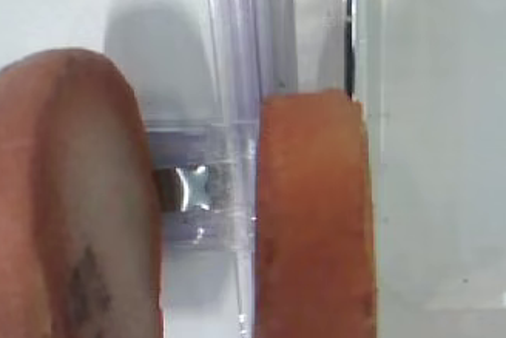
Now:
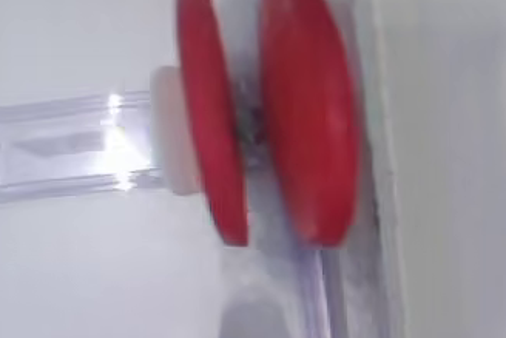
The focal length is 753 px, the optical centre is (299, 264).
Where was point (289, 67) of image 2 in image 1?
out of view
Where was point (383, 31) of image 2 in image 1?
out of view
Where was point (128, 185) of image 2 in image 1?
out of view
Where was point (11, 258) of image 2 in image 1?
out of view
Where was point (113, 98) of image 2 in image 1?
out of view
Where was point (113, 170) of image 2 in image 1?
out of view
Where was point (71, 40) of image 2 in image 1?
out of view
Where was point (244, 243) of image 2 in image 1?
out of view
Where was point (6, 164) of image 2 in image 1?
out of view
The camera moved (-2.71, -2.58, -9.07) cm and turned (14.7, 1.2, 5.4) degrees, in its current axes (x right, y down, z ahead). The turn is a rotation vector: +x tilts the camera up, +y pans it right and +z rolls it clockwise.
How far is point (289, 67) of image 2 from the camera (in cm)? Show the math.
Same point in image 1: out of view, so can't triangulate
Depth ≈ 20.9 cm
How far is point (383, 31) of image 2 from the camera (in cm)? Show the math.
Same point in image 1: out of view, so can't triangulate
Depth ≈ 27.7 cm
